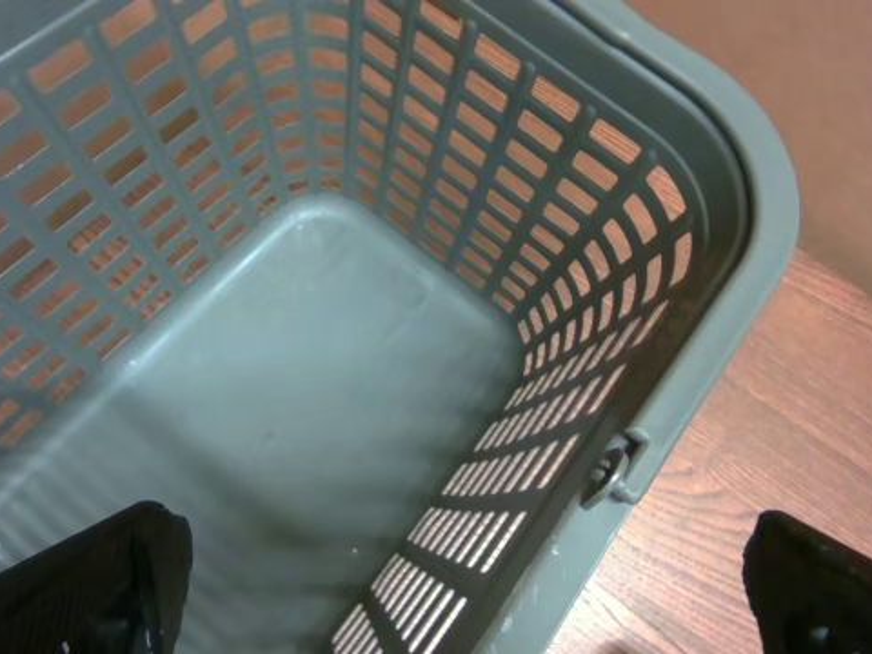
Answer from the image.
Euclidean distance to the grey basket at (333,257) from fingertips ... 0.391 meters.
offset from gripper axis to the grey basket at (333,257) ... 0.101 meters left / 0.081 meters down.
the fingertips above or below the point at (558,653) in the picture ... Above.
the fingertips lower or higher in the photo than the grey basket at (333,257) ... Lower.
